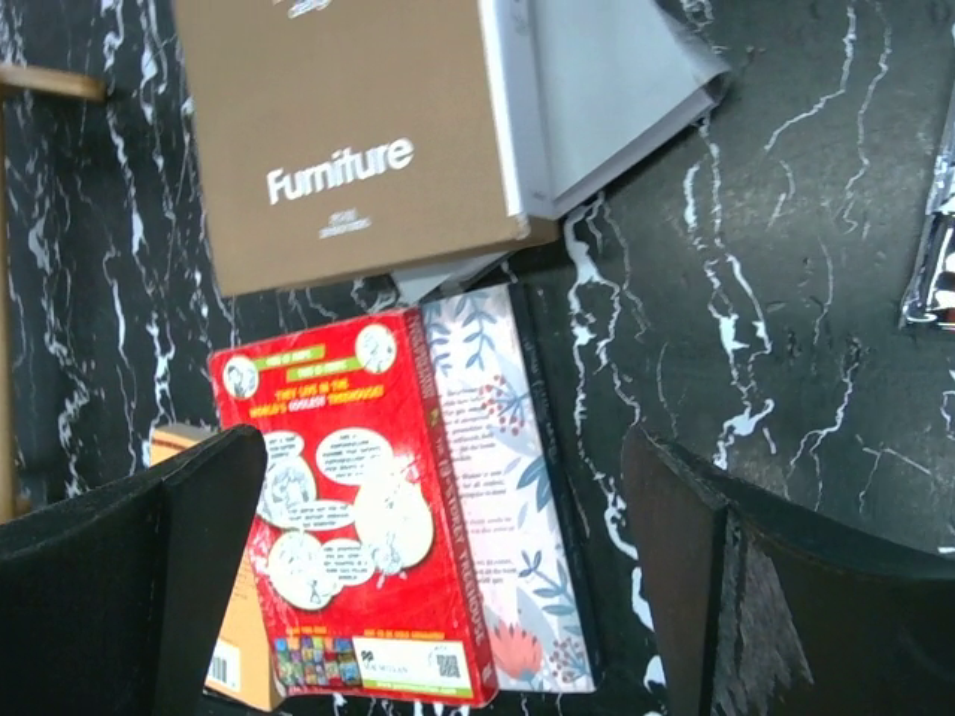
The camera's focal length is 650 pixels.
1. Which direction word would guide someone correctly about where the red book near [358, 552] is relative to the white book near [631, 75], right or left?
left
2. Someone told to hand over the left one of the red book near [358, 552] and the white book near [631, 75], as seen in this photo, gives the red book near [358, 552]. Was that wrong?
no
3. If the items were listed from top to bottom as they appear in the image, would the red book near [358, 552] come after the white book near [631, 75]?
yes
